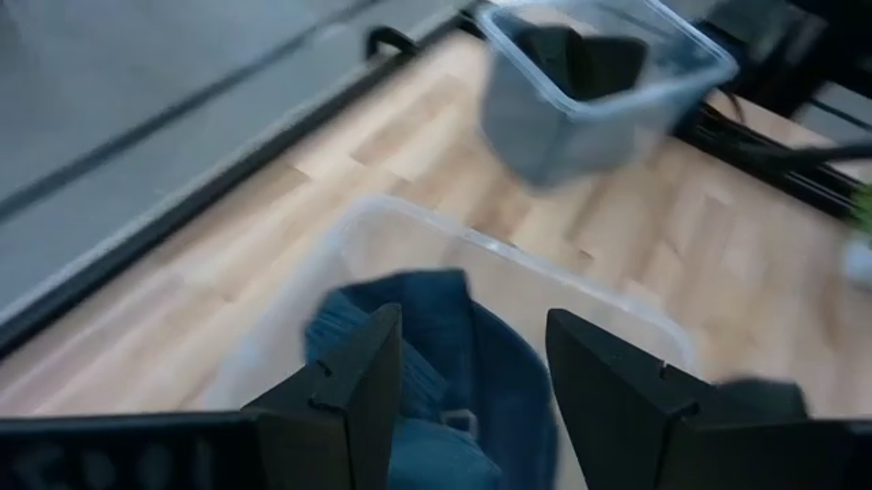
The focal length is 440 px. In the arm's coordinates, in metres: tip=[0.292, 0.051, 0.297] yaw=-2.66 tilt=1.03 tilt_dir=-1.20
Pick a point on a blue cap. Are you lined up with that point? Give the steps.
Blue cap: pixel (463, 368)
Spot straight below the gripper: (413, 453)
Error right in the image: about 0.042 m
Error up in the image: about 0.074 m
Image right, in the arm's axes = (cos(yaw), sin(yaw)) = (cos(-2.66), sin(-2.66)) = (-0.886, -0.463)
Image up, in the arm's axes = (-sin(yaw), cos(yaw)) = (0.463, -0.886)
Move = error right * image right + error up * image up = 0.042 * (-0.886, -0.463) + 0.074 * (0.463, -0.886) = (-0.003, -0.085) m
Goal = tip + move = (0.292, 0.051) + (-0.003, -0.085) = (0.289, -0.034) m
Distance to move = sqrt((-0.003)^2 + (-0.085)^2) = 0.085 m
Lined up (within 0.02 m)? 0.085 >= 0.02, so no
